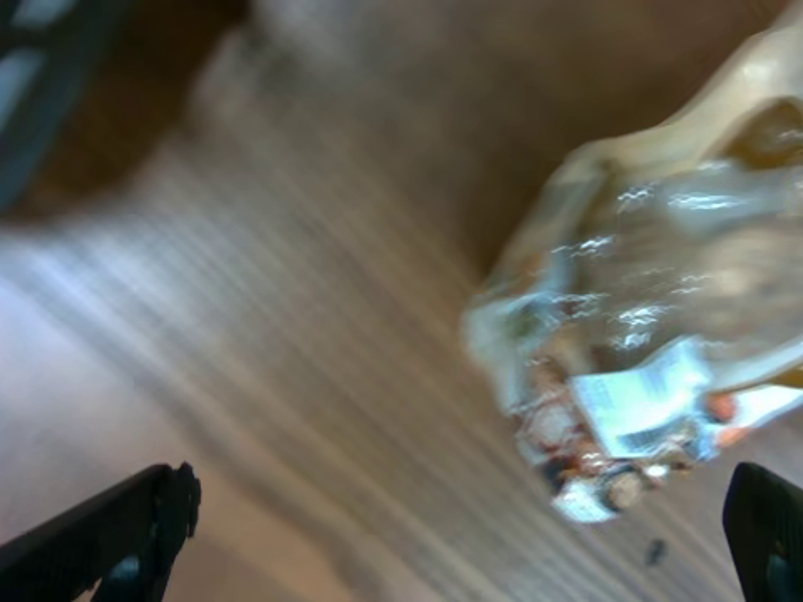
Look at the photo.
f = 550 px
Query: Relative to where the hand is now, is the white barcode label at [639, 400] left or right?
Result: right
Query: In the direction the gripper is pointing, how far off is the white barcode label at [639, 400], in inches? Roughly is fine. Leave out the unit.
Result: 3
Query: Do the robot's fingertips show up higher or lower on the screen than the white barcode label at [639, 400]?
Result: lower
